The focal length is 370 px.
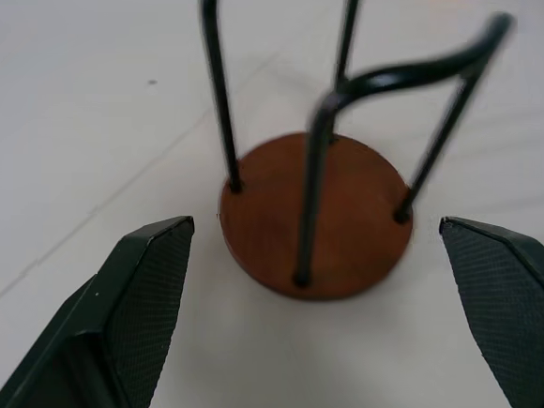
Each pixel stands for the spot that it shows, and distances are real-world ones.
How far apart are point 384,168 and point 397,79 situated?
13.0cm

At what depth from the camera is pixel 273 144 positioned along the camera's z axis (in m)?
0.230

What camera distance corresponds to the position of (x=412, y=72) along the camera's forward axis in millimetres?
88

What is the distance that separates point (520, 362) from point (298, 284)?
115mm

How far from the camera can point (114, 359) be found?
0.062 meters

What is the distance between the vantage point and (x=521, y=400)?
0.226 feet

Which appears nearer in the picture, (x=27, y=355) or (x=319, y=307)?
(x=27, y=355)

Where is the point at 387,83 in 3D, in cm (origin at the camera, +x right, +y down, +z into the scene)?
(2.9, -3.0, 9.0)

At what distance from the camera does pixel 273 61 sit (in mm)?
290

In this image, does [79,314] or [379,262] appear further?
[379,262]

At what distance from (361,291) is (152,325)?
0.133 meters

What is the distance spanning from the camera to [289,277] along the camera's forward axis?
0.601ft

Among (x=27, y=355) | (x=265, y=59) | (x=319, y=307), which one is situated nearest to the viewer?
(x=27, y=355)

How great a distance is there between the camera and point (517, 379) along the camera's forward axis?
0.071 m

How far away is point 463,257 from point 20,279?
0.216 m

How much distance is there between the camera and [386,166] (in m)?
0.214

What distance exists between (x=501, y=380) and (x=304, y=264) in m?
0.098

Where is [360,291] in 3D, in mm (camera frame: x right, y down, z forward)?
(44, 43, 182)

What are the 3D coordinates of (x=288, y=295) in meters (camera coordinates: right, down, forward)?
(0.008, 0.046, 0.184)

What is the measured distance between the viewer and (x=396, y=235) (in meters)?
0.192

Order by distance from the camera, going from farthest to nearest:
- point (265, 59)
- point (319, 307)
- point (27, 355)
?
point (265, 59), point (319, 307), point (27, 355)

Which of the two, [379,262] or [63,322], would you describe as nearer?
[63,322]

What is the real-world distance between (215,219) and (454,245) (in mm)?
143
